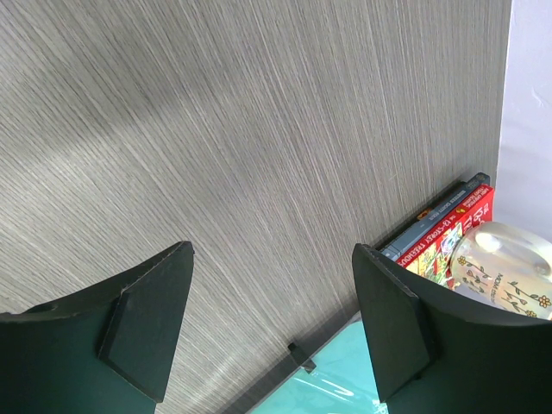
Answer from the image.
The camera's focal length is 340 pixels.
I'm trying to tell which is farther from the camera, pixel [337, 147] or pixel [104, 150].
Pixel [337, 147], by depth.
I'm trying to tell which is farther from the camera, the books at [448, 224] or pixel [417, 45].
The books at [448, 224], by depth.
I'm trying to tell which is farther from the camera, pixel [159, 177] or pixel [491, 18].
Pixel [491, 18], by depth.
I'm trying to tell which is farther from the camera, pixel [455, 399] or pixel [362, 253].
Pixel [362, 253], by depth.
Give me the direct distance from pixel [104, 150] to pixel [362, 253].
That's roughly 17.3 cm.
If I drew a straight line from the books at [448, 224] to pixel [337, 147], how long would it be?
That's roughly 19.2 cm.
